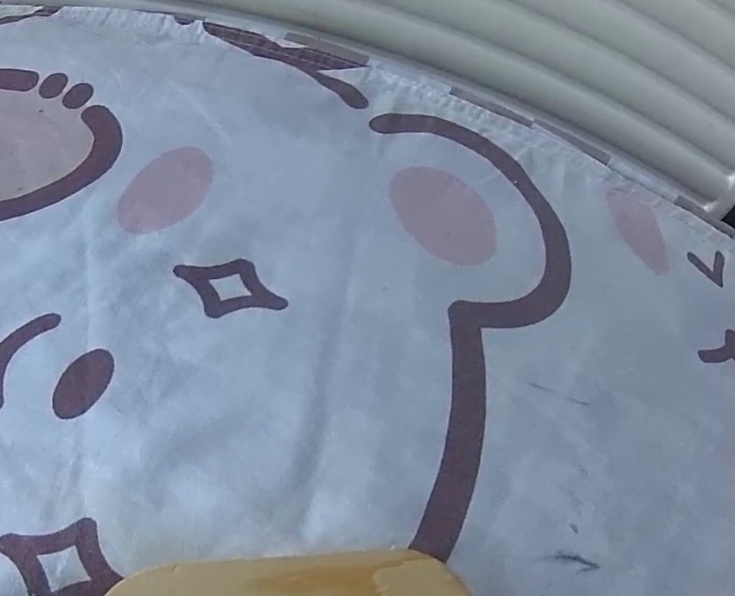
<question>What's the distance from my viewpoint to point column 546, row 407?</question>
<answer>21.1 centimeters.</answer>
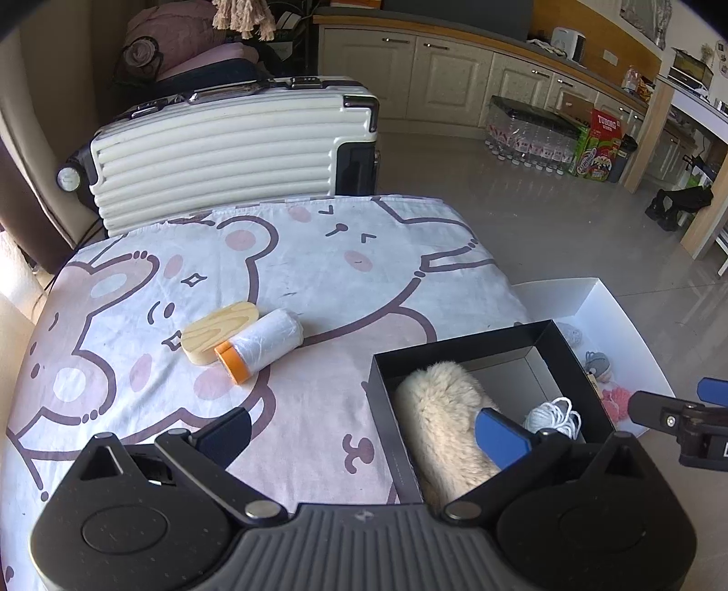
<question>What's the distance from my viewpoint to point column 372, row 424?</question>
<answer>30.8 centimeters.</answer>
